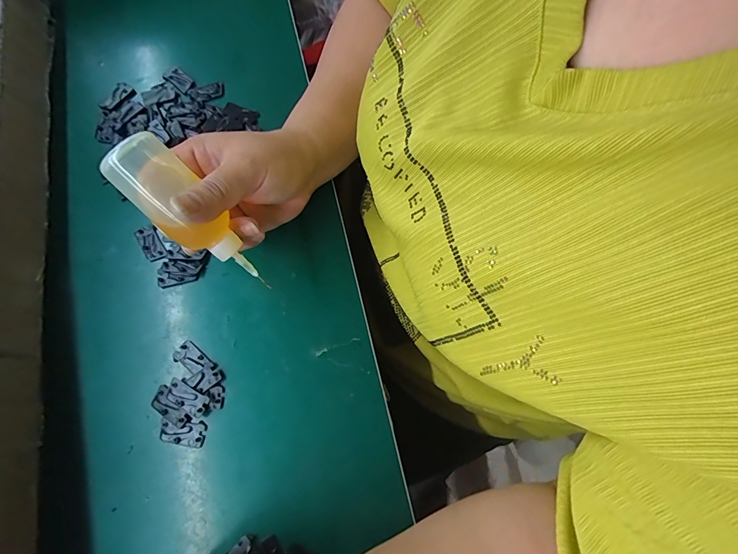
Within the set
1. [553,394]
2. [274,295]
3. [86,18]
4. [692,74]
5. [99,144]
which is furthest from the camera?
[86,18]

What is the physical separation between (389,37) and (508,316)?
0.178 metres

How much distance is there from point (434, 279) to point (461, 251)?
0.085ft

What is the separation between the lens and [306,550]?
0.265 m

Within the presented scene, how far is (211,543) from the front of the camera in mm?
266

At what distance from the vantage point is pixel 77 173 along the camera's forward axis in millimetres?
348

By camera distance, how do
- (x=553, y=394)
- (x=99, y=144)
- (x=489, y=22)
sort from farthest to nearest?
(x=99, y=144) → (x=489, y=22) → (x=553, y=394)

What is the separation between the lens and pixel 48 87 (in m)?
0.364

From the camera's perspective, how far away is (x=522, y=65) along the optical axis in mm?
187

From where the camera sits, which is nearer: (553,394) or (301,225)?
(553,394)

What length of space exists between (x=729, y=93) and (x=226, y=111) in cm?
36.6

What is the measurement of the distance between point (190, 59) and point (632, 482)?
1.761 feet

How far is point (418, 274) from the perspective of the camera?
233 mm

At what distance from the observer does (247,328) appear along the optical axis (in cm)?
31.4

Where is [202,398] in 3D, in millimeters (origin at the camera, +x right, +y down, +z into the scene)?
(-127, 93, 289)

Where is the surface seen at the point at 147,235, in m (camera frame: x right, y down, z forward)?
(-0.194, -0.036, 0.331)

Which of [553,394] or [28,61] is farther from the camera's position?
[28,61]

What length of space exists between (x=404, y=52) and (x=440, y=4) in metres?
0.031

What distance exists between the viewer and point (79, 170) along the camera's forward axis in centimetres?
34.9

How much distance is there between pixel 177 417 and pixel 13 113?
0.300 metres

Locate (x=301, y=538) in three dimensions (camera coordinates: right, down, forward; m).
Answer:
(-0.048, 0.186, 0.269)

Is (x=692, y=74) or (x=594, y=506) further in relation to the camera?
(x=594, y=506)

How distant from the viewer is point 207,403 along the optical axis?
28.9 centimetres
